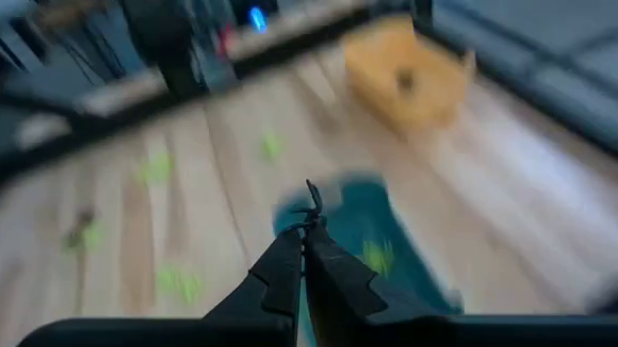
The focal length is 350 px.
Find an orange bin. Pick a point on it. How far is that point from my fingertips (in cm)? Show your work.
Where the fingertips would meet: pixel (308, 248), depth: about 10.9 cm
Orange bin: pixel (408, 78), depth: about 45.5 cm
Forward = object depth - fingertip depth = 45.5 - 10.9 = 34.6 cm
Right of the fingertips: about 16.5 cm
Down from the fingertips: about -16.4 cm
Total distance = sqrt(forward^2 + right^2 + down^2) = sqrt(34.6^2 + 16.5^2 + (-16.4)^2) = 41.7 cm
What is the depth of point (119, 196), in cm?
47.3
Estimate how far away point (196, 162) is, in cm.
47.6
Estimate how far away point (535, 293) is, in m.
0.260
